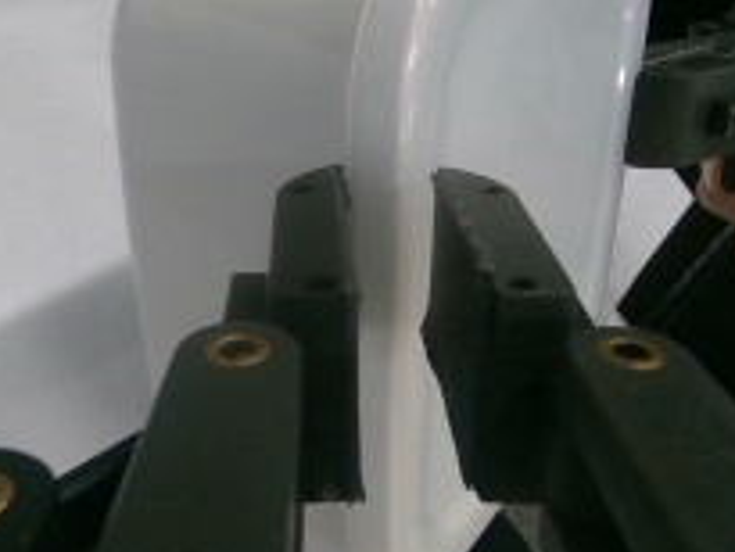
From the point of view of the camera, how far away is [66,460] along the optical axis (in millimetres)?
183

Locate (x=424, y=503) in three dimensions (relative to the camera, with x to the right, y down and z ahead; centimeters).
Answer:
(1.0, 3.9, 13.7)

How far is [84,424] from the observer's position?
19.0 cm

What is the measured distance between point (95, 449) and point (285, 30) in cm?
11.7

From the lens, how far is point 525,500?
89mm

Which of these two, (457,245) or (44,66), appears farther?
(44,66)

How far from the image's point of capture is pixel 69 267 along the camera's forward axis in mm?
207

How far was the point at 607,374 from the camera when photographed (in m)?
0.072

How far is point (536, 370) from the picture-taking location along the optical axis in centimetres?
8.2

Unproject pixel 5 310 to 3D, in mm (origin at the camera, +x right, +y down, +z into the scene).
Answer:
(-90, 8, 189)

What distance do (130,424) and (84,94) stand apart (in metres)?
0.105

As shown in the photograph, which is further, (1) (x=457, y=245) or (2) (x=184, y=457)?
(1) (x=457, y=245)

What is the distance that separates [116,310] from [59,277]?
0.057 feet

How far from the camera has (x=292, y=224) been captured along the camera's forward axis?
0.096 m

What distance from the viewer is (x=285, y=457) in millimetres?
61

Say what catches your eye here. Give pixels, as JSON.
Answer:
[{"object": "tub", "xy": [510, 94]}]

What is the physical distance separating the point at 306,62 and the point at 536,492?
7.4cm
